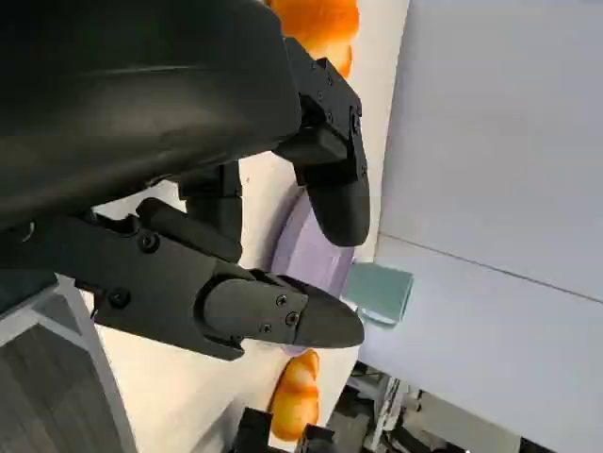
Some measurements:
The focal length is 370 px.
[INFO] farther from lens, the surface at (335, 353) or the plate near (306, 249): the surface at (335, 353)
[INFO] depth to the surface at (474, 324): 68.2 cm
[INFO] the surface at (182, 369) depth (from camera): 23.8 cm
